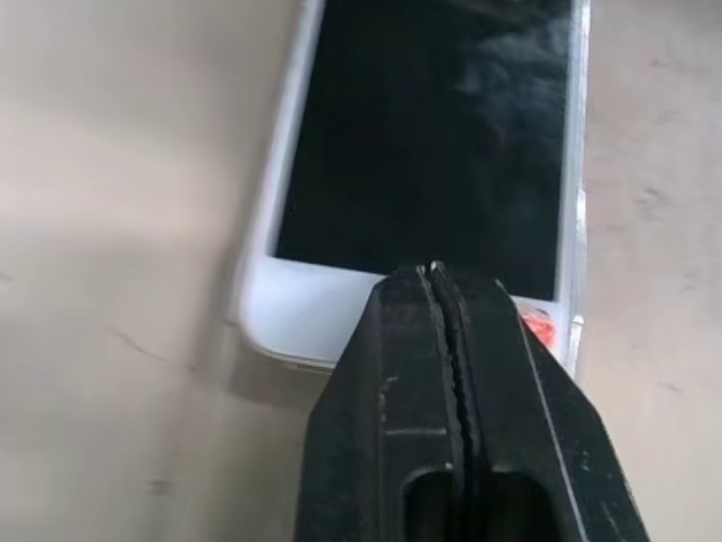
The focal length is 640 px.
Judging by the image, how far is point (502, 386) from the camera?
0.215 ft

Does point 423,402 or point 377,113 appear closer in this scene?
point 423,402

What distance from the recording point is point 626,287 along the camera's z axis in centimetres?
11.6

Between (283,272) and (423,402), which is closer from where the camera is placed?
(423,402)

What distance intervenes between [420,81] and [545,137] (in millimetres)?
26

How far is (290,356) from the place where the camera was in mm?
103

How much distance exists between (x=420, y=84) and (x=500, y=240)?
33mm

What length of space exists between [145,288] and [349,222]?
0.037 m

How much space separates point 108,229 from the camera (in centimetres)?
11.5

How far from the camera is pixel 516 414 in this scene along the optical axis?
63 mm

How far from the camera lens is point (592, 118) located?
0.433ft

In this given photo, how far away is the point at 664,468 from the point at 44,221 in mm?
115

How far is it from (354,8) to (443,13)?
0.017 metres

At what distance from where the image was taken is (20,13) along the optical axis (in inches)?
5.29

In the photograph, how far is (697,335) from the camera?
11.3 cm

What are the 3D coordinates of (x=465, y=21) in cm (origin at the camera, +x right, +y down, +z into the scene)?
(2.1, -4.9, 12.3)

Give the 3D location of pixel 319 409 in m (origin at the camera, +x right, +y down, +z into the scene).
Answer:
(-0.004, 0.015, 0.067)

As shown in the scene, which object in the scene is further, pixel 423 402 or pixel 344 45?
pixel 344 45

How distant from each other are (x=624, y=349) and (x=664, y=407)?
0.038 ft

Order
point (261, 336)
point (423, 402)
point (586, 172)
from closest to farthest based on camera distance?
point (423, 402) → point (261, 336) → point (586, 172)

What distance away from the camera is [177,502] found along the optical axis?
9.6 cm

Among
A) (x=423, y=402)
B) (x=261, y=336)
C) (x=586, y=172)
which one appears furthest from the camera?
(x=586, y=172)

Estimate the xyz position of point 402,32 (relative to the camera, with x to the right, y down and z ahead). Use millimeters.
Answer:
(8, -46, 121)
